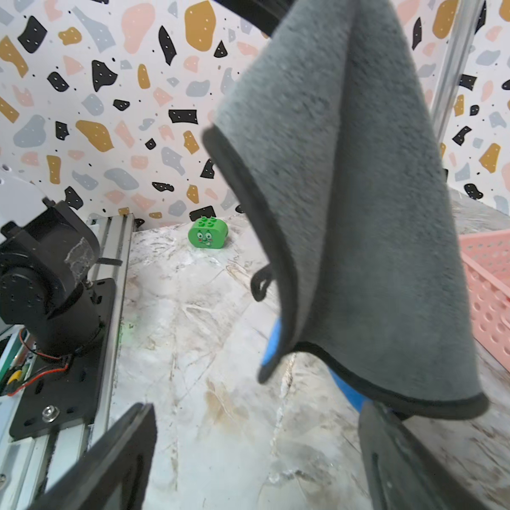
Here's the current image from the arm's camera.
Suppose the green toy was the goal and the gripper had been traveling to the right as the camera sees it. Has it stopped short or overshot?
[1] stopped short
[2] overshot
2

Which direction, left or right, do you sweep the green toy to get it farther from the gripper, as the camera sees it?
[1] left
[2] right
1

